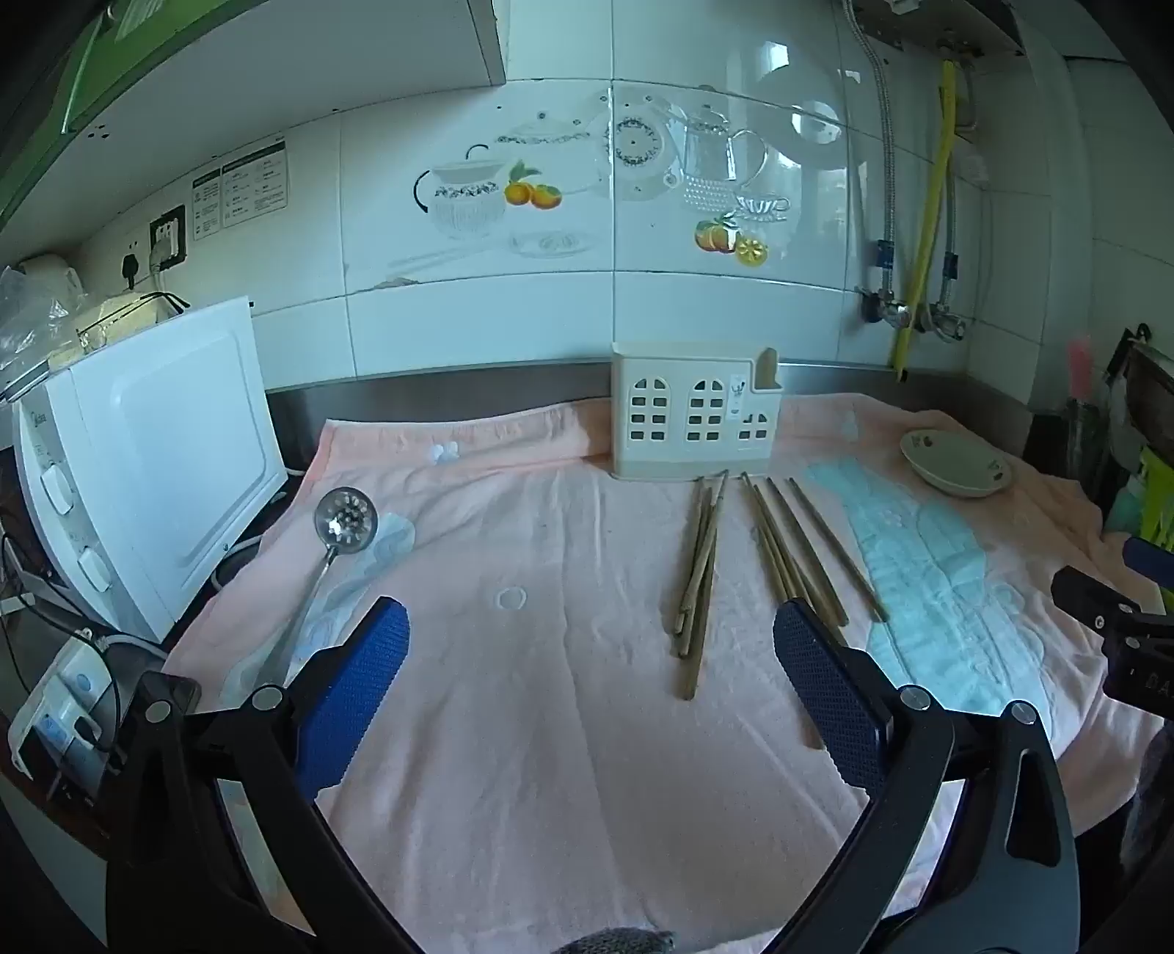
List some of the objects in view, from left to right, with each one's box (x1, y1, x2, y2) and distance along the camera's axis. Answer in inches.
pink towel: [167, 396, 1158, 954], 8.2 in
metal slotted ladle: [255, 487, 378, 689], 15.0 in
white plastic basket: [612, 342, 781, 480], 18.4 in
wooden chopstick: [673, 478, 710, 636], 17.5 in
wooden chopstick: [682, 542, 716, 701], 12.4 in
wooden chopstick: [767, 476, 849, 627], 12.1 in
wooden chopstick: [779, 495, 847, 645], 12.1 in

